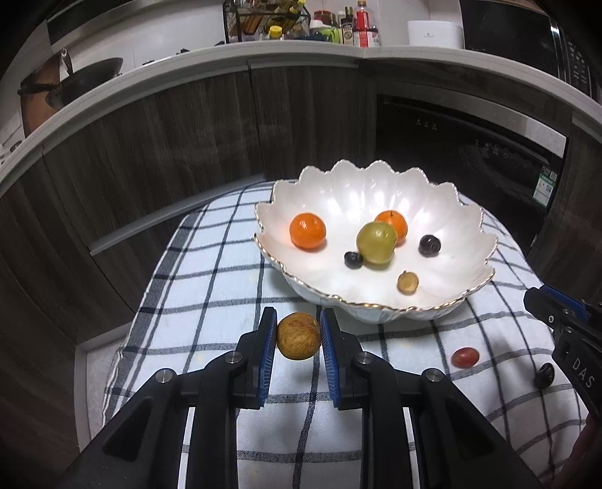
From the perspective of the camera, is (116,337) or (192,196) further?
(116,337)

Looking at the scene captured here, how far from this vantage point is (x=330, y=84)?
547 mm

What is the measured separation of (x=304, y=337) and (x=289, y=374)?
101 mm

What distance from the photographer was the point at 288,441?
0.135m

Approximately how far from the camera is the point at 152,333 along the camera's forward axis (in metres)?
0.213

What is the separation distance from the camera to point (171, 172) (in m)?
0.506

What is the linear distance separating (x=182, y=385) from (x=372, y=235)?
0.222 meters

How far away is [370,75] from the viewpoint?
1.809 ft

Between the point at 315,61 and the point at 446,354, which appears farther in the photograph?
the point at 315,61

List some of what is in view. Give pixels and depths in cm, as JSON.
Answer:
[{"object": "green apple-like fruit", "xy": [376, 242], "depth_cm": 23.5}, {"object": "round brown fruit", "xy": [298, 336], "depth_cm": 10.4}, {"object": "checked cloth", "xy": [210, 263], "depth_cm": 29.2}, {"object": "small red grape-like fruit", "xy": [465, 357], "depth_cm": 15.4}, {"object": "bowl", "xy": [376, 188], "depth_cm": 34.4}, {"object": "small tan fruit", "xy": [407, 282], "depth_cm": 21.6}]

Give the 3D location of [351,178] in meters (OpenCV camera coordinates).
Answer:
(0.088, -0.125, 0.348)

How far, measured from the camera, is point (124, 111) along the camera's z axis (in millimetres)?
346

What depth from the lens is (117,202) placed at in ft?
1.530

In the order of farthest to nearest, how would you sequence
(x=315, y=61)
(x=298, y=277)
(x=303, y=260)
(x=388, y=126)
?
1. (x=388, y=126)
2. (x=315, y=61)
3. (x=303, y=260)
4. (x=298, y=277)

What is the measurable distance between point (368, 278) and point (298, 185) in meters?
0.168

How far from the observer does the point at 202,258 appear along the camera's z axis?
0.988 ft

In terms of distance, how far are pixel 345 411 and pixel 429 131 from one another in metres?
0.669

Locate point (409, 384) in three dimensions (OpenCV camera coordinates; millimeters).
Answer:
(39, 44, 64)
